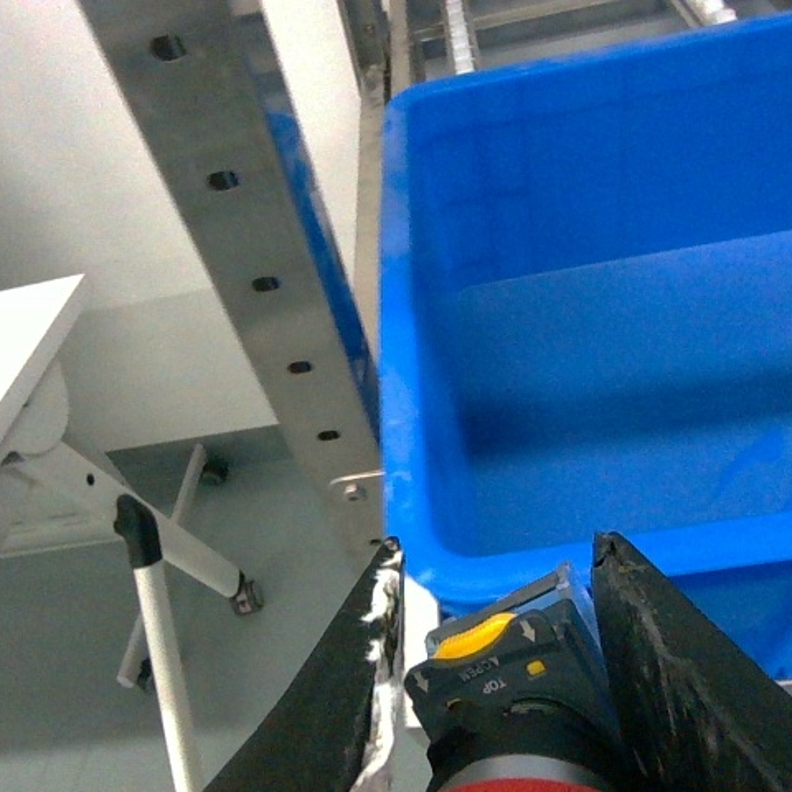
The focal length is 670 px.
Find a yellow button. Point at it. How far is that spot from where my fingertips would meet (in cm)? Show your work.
Where the fingertips would meet: pixel (504, 564), depth ≈ 10.0 cm
Yellow button: pixel (464, 644), depth ≈ 9.1 cm
Ahead = object depth - fingertip depth = 9.1 - 10.0 = -0.9 cm
Right of the fingertips ≈ -0.6 cm
Down from the fingertips ≈ 0.9 cm
Total distance = √(ahead² + right² + down²) = √((-0.9)² + (-0.6)² + 0.9²) = 1.4 cm
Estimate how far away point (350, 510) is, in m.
0.42
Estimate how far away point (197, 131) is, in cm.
25.4
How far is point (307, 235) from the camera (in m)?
0.29
